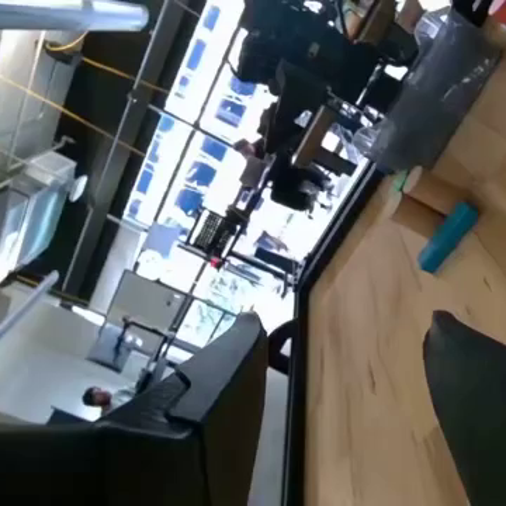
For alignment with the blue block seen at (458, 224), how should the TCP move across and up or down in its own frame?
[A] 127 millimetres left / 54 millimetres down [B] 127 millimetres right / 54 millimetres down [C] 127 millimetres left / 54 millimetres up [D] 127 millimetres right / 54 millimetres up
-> [B]
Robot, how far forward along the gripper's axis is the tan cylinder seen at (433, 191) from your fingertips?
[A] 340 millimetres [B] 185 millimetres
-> [A]
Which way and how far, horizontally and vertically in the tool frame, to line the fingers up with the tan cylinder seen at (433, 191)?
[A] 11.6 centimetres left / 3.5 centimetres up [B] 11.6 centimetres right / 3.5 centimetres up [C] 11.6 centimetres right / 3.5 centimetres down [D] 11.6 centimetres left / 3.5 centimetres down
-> [C]
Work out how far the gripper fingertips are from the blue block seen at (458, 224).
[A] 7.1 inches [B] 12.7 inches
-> [B]
